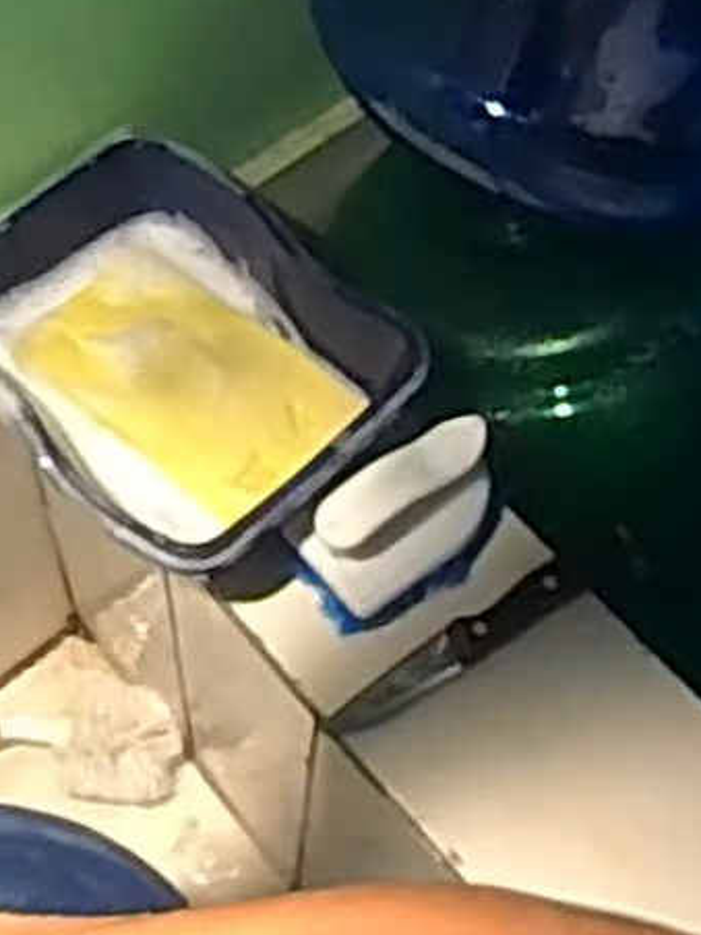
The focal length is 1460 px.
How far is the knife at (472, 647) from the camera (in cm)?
65.2
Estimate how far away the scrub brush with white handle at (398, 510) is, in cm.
64.8
